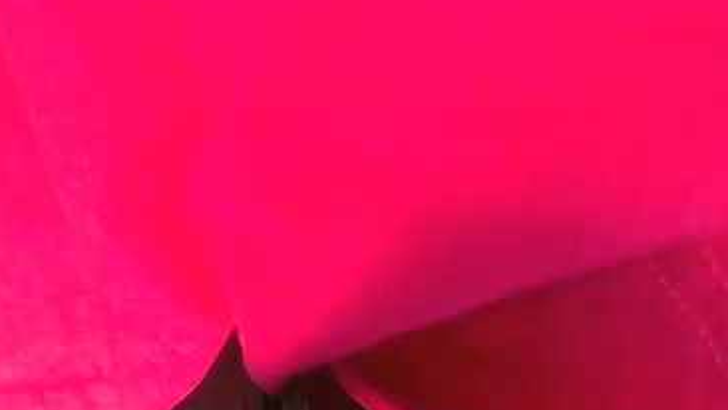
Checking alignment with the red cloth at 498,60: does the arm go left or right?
right
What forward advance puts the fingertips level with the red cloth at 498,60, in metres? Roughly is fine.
0.01
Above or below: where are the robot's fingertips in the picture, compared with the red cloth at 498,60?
below
